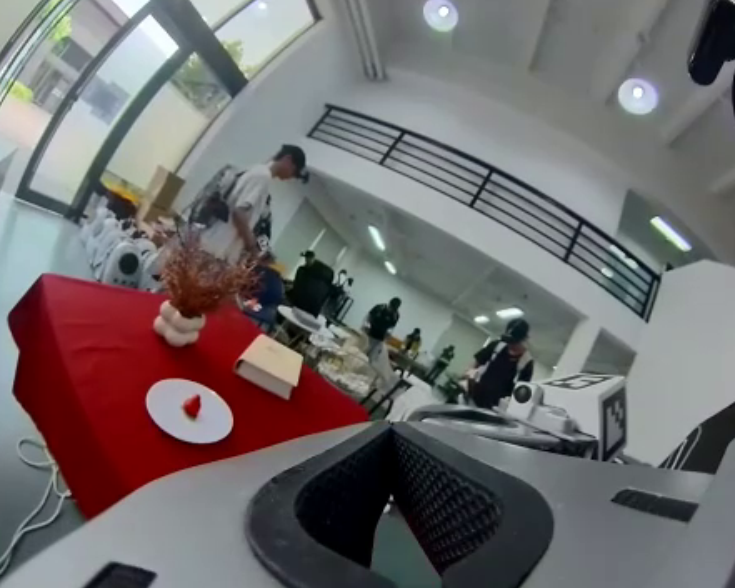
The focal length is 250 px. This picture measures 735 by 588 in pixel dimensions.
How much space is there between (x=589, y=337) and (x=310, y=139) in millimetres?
5127

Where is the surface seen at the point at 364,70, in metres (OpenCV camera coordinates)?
(-0.127, -4.289, 3.927)

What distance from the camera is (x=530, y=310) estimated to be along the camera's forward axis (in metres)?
3.748

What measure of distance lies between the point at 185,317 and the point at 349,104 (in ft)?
15.985

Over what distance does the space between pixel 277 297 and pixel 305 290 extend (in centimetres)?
35.9

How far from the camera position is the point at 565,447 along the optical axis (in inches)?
5.26

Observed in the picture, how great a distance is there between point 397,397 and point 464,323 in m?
3.269

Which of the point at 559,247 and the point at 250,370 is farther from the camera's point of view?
the point at 559,247

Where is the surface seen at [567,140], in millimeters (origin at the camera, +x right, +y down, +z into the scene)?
(3108, -2456, 2934)

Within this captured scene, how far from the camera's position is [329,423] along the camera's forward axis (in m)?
0.613

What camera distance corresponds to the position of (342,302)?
5.408m

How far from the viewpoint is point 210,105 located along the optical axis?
272.6 centimetres

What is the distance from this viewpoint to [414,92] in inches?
144.80

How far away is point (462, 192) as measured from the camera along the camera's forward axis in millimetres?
3306

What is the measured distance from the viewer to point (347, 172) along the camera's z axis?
3593 millimetres

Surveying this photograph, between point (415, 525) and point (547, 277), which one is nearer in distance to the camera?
point (415, 525)

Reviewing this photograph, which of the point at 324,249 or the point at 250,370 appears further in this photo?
the point at 324,249

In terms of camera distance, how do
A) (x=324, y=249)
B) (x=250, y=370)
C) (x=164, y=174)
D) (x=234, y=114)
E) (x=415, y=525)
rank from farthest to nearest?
(x=324, y=249)
(x=234, y=114)
(x=164, y=174)
(x=250, y=370)
(x=415, y=525)

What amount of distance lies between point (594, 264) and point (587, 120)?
2.230 meters

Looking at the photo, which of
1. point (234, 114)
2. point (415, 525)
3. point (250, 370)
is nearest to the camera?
point (415, 525)

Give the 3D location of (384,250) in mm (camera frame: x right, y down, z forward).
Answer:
(350, -925, 5301)

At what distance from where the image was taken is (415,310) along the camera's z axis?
5096mm

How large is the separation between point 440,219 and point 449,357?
2.904 m
